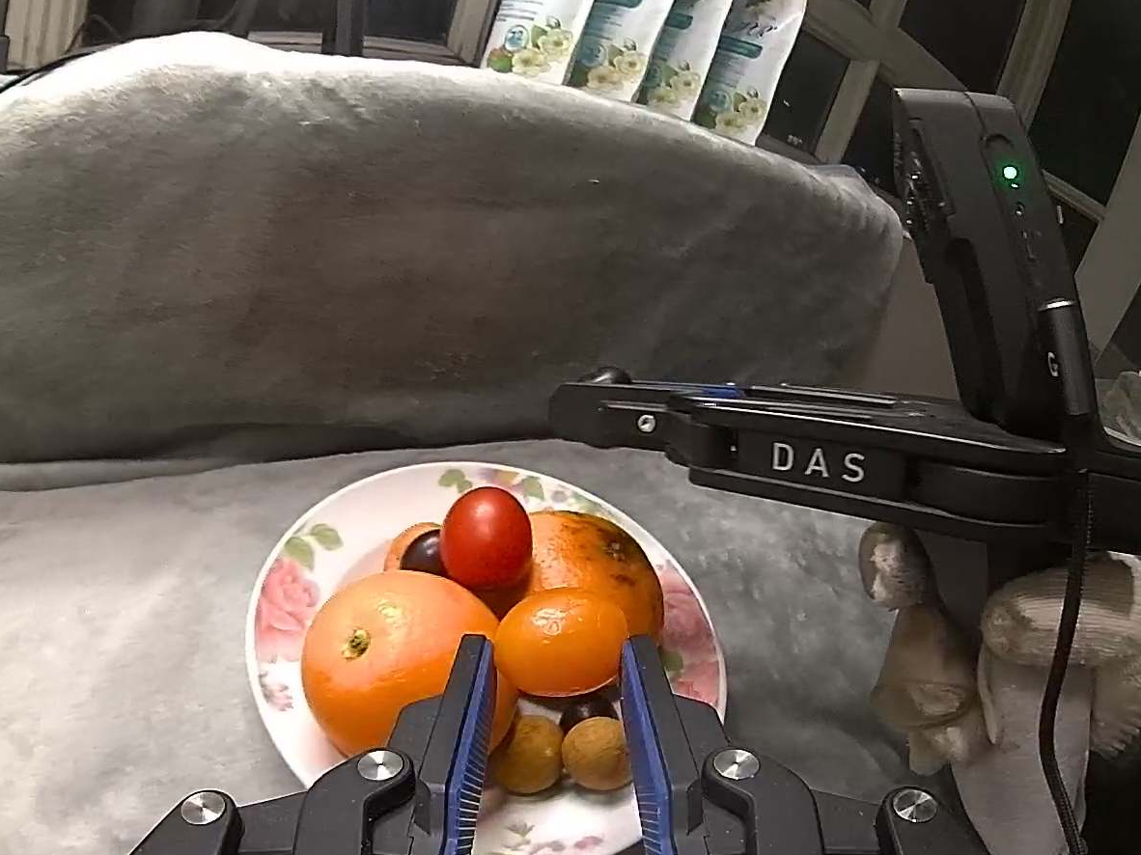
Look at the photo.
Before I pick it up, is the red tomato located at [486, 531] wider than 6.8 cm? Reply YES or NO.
NO.
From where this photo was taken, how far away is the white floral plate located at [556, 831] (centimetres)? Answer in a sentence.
The camera is separated from the white floral plate located at [556, 831] by 16.8 cm.
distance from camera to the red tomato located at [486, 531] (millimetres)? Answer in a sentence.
The estimated depth of the red tomato located at [486, 531] from the camera is 181 mm.
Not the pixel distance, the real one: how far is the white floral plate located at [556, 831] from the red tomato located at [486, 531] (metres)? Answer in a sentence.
Between the white floral plate located at [556, 831] and the red tomato located at [486, 531], the distance is 0.099 m.
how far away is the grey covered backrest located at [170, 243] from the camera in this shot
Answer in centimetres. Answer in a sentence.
The range from the camera to the grey covered backrest located at [170, 243] is 18.8 cm.
